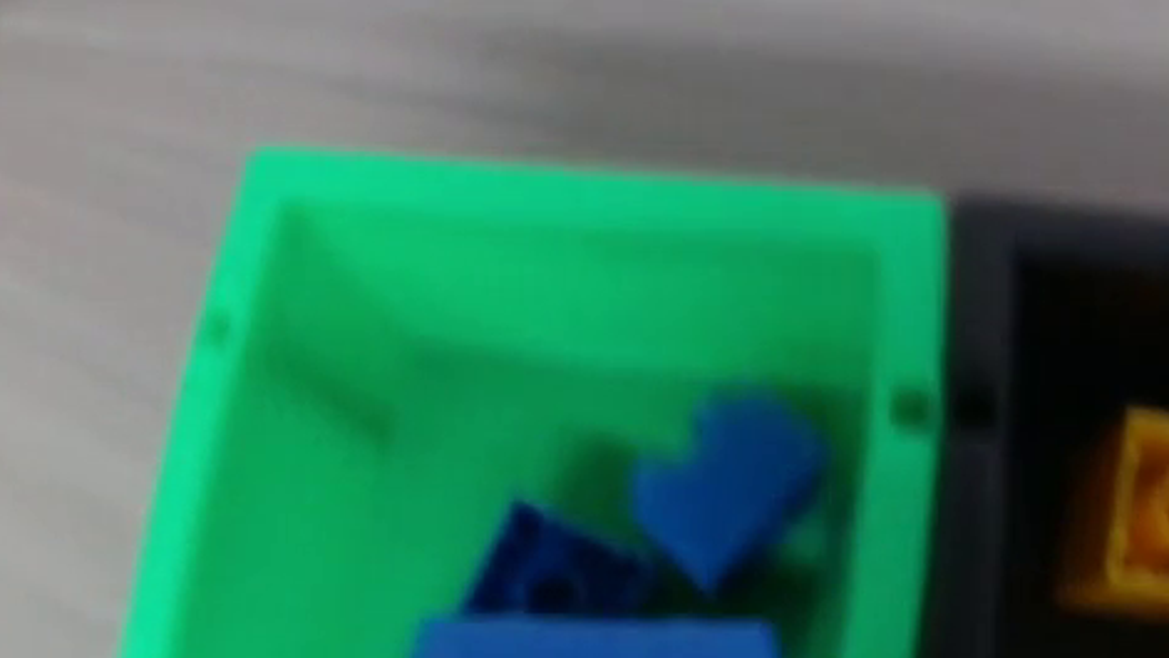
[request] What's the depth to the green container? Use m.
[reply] 0.230 metres
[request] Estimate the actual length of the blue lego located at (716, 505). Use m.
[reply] 0.033 metres
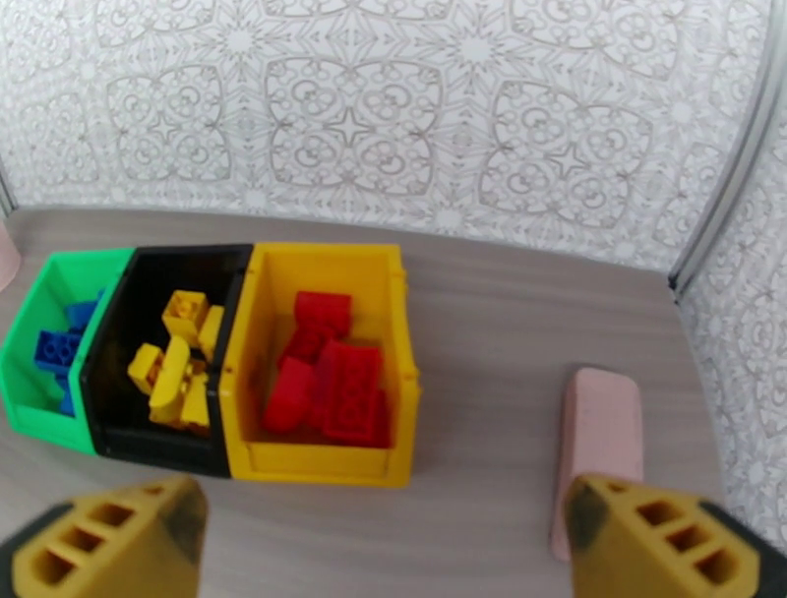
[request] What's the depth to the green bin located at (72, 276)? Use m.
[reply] 0.318 metres
